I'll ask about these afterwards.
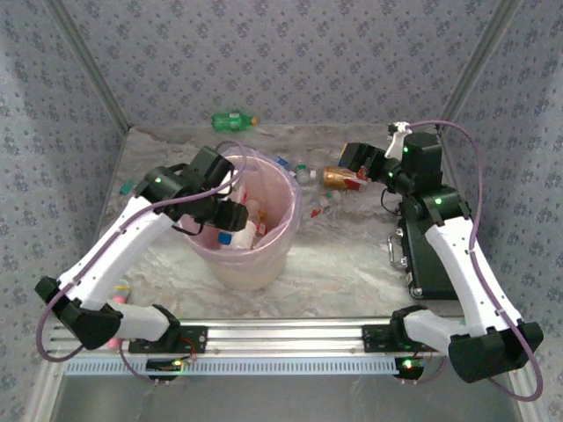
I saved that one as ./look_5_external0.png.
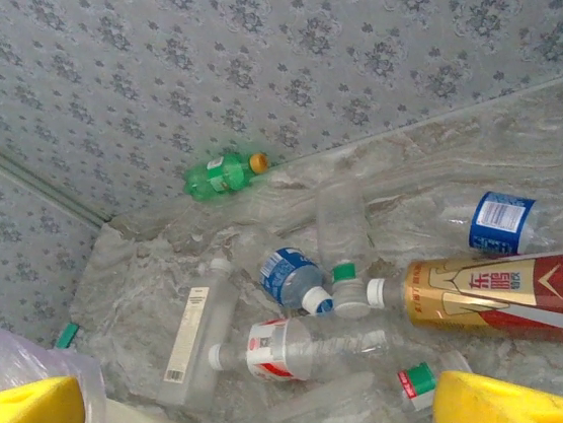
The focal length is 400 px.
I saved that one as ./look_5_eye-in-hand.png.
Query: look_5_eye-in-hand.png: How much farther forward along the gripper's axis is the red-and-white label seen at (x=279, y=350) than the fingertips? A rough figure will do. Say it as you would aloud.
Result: ten inches
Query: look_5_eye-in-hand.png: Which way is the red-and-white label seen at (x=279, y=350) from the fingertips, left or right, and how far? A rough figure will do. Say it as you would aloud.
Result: right: one inch
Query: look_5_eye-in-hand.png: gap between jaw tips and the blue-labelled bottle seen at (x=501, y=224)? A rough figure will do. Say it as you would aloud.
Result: thirteen inches
